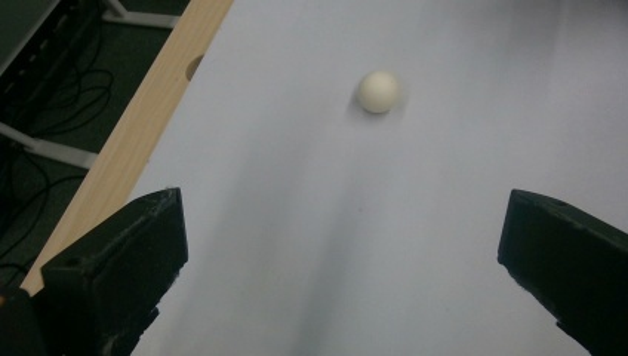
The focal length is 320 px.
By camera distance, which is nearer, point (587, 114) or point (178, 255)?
point (178, 255)

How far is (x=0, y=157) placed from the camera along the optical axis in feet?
4.67

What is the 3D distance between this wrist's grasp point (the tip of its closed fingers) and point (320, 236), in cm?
18.7

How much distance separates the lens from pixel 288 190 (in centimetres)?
32.0

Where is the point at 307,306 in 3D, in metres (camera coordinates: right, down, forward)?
(-0.006, 0.109, 0.273)

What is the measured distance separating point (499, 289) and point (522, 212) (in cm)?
22.0

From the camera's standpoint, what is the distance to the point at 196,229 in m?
0.33

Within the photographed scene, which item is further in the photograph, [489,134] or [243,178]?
[243,178]

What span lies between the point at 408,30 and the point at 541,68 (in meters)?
0.14

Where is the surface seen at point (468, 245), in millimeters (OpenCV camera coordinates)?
(128, 56, 265)

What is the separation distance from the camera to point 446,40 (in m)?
0.35

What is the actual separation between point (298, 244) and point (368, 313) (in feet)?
0.28

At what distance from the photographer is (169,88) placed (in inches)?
17.24

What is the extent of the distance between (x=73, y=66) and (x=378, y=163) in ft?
6.12

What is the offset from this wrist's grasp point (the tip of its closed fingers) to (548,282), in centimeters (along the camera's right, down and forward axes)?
(3.5, 1.2, -5.3)

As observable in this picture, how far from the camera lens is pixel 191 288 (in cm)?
30.1

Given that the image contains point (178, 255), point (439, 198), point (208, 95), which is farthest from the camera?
point (208, 95)

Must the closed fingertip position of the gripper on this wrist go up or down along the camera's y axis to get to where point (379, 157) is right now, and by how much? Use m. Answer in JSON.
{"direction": "up", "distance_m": 0.027}

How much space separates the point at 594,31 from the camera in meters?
0.32

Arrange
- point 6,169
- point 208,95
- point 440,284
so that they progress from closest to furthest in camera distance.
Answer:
point 440,284, point 208,95, point 6,169

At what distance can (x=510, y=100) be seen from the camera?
0.31 meters

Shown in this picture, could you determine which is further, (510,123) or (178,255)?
(510,123)

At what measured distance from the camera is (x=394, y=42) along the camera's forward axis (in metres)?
0.36

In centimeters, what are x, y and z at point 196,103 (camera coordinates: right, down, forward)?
(-14.4, -9.2, 39.3)

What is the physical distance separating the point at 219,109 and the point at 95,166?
0.19m

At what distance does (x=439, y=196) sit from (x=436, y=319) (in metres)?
0.10

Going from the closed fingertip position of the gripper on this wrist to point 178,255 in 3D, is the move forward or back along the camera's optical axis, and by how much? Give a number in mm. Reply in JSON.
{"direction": "back", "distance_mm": 31}
